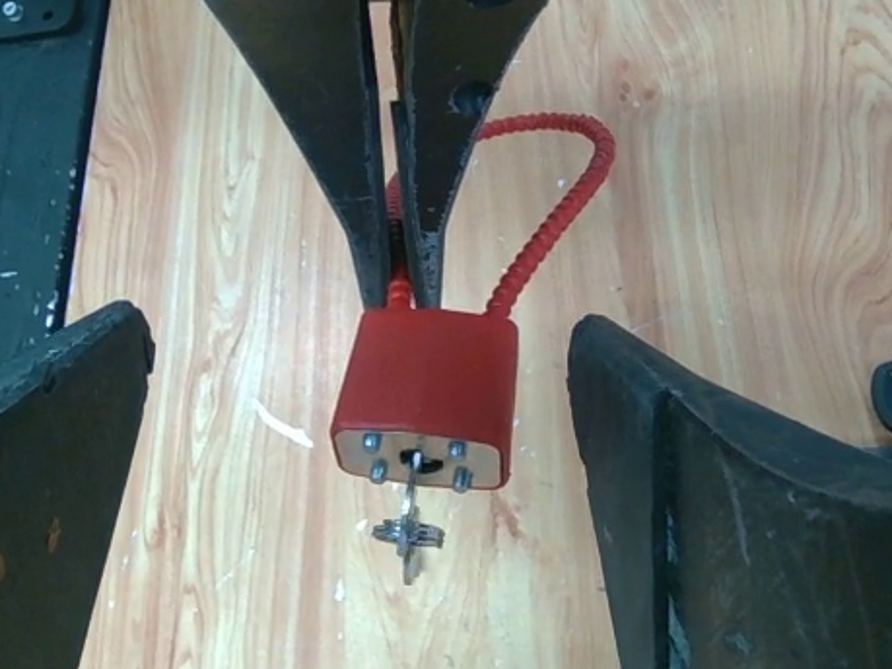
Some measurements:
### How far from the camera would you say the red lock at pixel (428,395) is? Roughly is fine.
about 155 millimeters

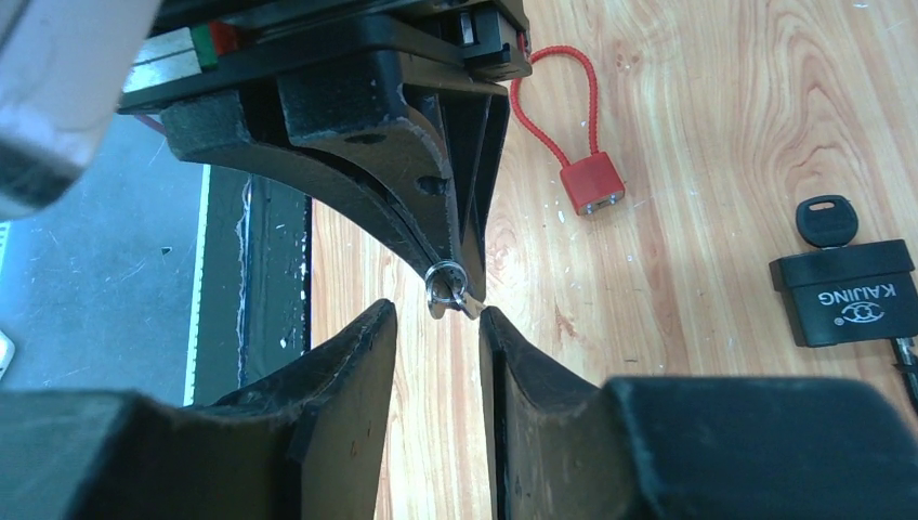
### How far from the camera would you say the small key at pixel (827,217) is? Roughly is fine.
about 248 millimeters

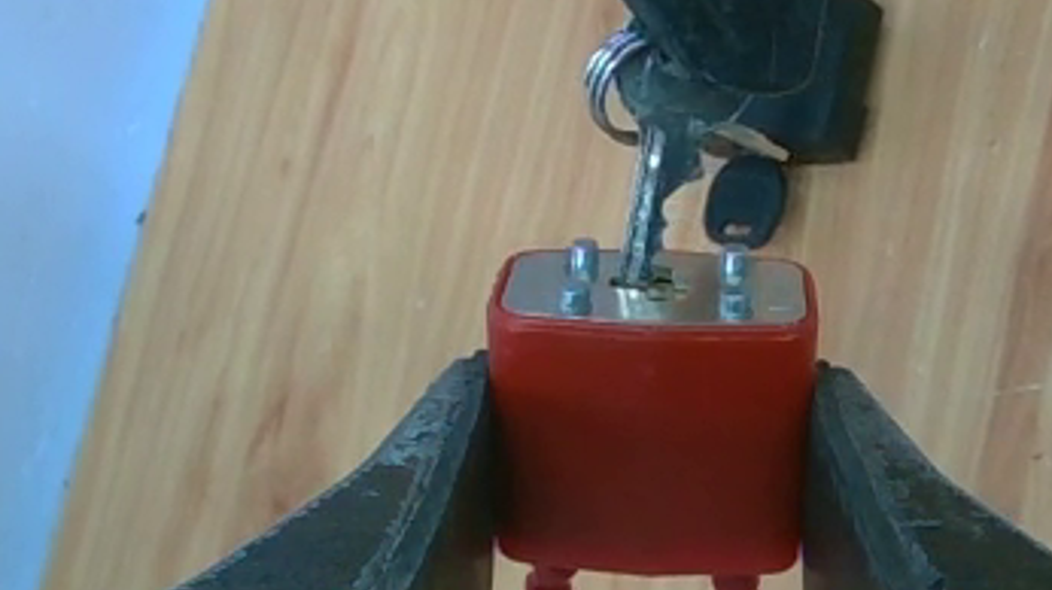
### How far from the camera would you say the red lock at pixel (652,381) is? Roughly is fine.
about 130 millimeters

